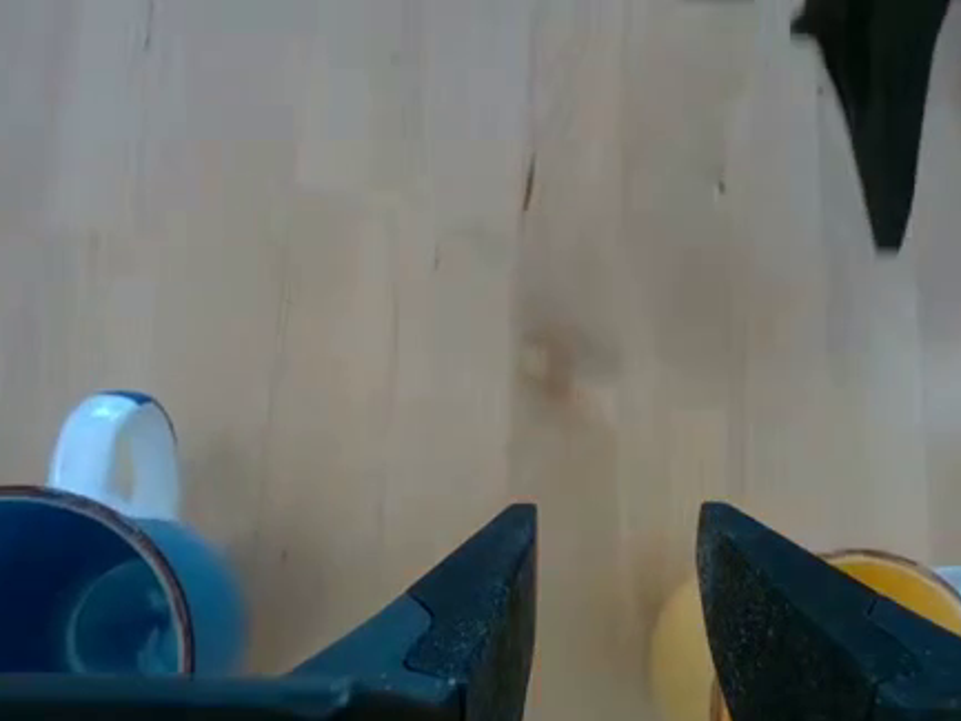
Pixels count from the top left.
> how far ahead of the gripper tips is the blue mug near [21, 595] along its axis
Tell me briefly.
Looks like 3.5 inches.
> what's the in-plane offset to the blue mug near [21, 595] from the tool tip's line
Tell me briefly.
Translate 6.8 inches left and 2.9 inches down.
